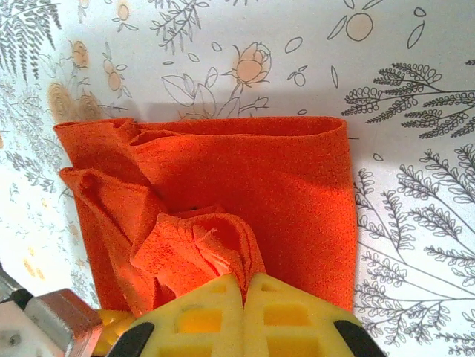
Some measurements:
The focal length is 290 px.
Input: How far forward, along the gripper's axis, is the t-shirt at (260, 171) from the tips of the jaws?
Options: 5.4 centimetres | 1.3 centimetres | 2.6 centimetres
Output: 5.4 centimetres
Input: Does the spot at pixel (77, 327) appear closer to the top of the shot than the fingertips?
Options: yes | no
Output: no
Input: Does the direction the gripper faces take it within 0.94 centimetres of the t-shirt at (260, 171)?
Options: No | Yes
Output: No
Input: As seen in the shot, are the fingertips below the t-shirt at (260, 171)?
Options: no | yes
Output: yes
